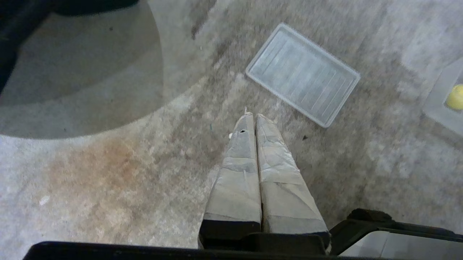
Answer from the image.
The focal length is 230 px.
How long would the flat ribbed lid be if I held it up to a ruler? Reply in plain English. Around 27.4 centimeters, longest side.
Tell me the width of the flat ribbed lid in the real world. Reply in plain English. 18.8 centimeters, roughly.
